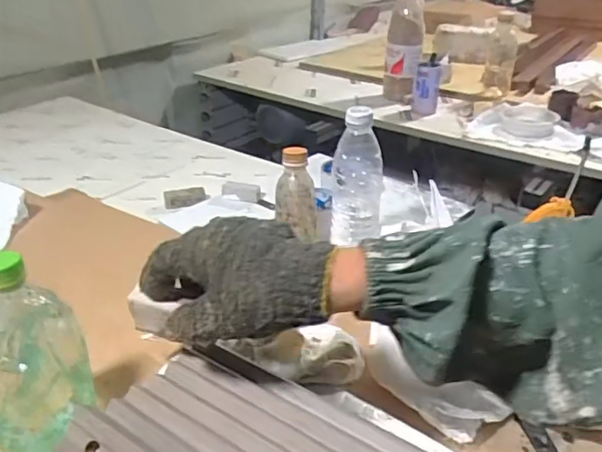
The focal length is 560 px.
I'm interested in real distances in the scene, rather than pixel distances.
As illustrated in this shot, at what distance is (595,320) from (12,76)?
140.6 cm

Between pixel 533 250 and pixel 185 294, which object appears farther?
pixel 185 294

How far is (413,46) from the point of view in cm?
152.0

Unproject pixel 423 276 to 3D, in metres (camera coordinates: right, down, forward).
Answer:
(0.077, 0.032, 0.352)

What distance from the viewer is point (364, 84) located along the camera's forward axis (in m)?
1.731

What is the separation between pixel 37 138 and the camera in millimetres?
1312

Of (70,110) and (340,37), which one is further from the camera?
(340,37)

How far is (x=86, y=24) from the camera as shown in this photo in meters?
1.626

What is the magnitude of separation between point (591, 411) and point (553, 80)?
1422 mm

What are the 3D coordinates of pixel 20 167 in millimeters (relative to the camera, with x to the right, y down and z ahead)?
(-556, -116, 1110)

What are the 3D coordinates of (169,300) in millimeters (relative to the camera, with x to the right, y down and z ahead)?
(-98, 56, 418)

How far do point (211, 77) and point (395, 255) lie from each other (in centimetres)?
156.0

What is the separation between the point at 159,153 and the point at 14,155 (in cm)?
29.1

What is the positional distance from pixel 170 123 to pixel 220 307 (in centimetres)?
162.5

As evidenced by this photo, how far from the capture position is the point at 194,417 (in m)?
0.392

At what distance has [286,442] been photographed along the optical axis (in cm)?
37.2

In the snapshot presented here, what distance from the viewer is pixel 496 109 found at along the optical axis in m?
1.376

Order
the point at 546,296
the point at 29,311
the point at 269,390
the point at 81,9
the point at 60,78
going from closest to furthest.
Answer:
the point at 546,296
the point at 269,390
the point at 29,311
the point at 60,78
the point at 81,9

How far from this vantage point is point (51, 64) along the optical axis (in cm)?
139.3

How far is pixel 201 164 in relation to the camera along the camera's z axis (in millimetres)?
1131

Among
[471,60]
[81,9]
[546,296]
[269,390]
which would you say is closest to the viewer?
[546,296]

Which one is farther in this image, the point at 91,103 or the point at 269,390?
the point at 91,103

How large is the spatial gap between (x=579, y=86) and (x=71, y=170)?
49.12 inches
